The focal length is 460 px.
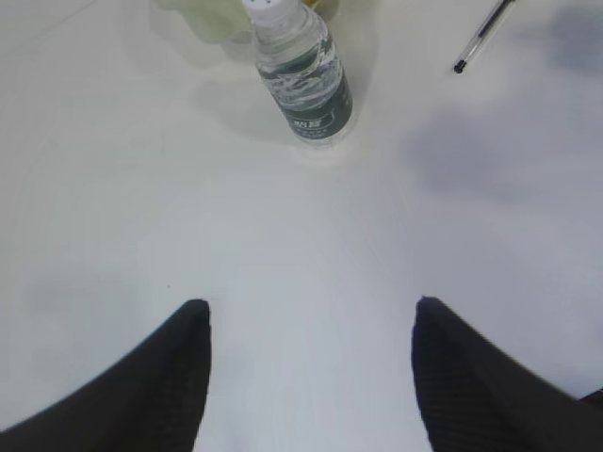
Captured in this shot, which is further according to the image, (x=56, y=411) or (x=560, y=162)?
(x=560, y=162)

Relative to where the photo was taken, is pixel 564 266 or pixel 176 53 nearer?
pixel 564 266

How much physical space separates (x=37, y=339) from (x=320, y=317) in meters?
0.28

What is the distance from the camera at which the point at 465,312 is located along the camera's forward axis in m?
0.36

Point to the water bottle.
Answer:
(301,75)

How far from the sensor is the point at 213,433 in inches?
15.11

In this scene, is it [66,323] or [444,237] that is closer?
[444,237]

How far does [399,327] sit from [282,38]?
0.767 ft

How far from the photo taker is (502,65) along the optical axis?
40.7 cm

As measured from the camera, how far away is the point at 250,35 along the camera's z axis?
0.47 m

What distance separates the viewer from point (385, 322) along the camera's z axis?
373 mm

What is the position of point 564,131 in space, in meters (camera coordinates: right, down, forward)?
(0.213, -0.065, 0.380)

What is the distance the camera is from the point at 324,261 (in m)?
0.40

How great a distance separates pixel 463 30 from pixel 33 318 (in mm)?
487

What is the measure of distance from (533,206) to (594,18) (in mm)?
177

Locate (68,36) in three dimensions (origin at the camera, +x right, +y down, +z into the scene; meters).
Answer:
(-0.268, -0.201, 0.537)

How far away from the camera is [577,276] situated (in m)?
0.35

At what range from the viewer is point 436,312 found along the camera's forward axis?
0.11 m
